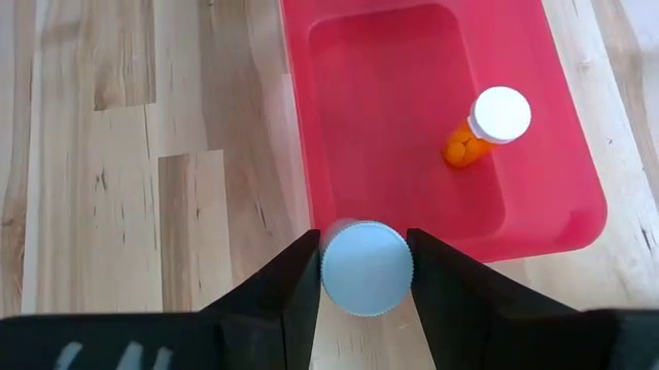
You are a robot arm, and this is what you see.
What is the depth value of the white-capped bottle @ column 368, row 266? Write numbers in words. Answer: Nine centimetres
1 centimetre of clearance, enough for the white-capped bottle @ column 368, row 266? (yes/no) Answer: No
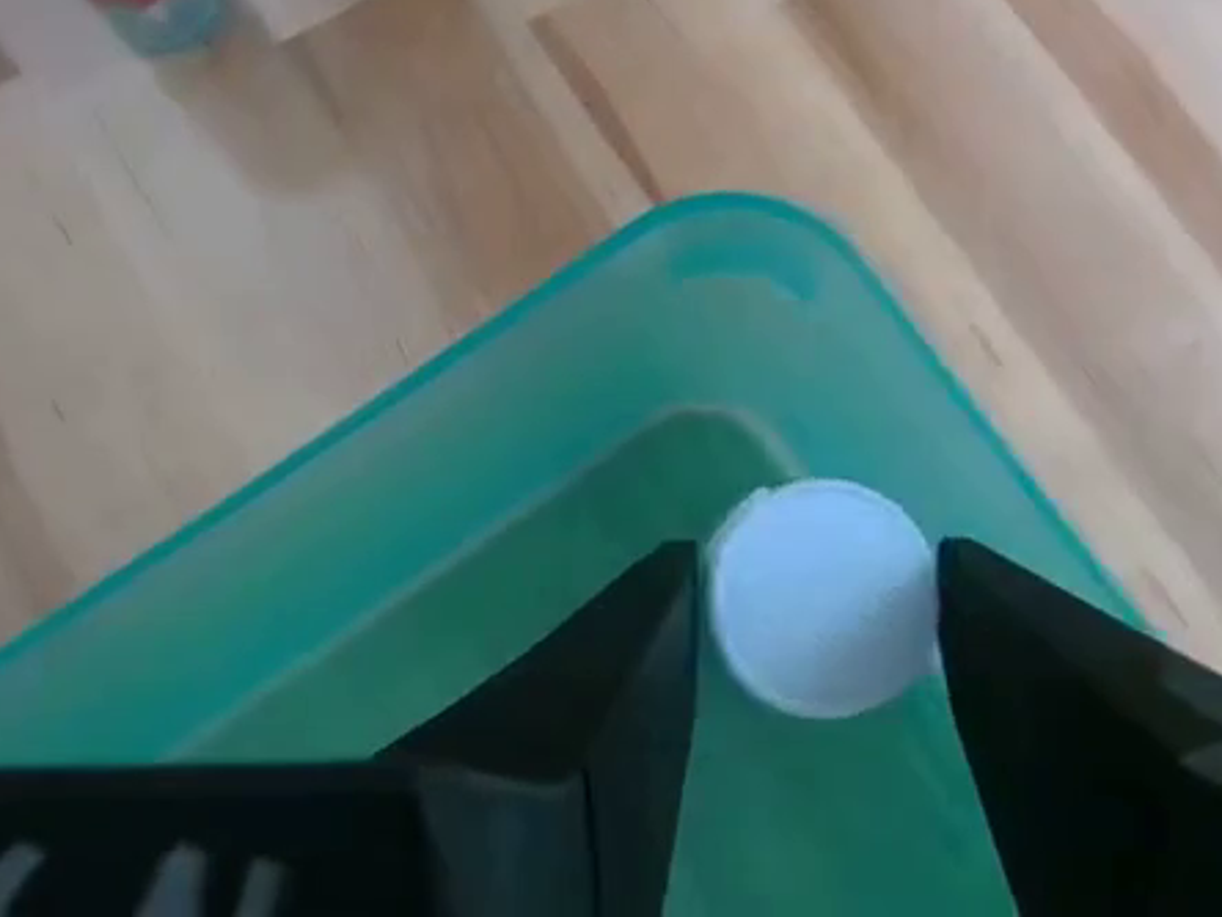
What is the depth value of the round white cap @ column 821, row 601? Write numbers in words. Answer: Ten centimetres
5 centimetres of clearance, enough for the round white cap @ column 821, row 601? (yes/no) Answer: Yes
